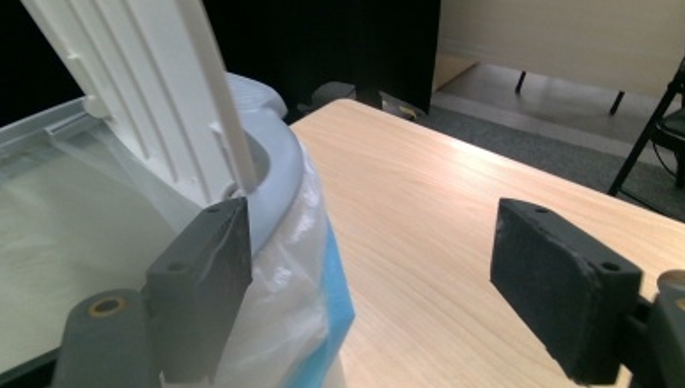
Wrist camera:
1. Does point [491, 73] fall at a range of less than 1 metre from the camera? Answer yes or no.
no
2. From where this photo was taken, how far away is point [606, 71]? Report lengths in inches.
54.6 inches
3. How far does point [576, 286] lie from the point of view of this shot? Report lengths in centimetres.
7.0 centimetres
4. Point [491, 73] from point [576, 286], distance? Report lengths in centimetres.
228.7 centimetres
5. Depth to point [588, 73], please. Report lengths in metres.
1.433 metres
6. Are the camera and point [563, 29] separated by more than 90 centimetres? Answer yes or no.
yes
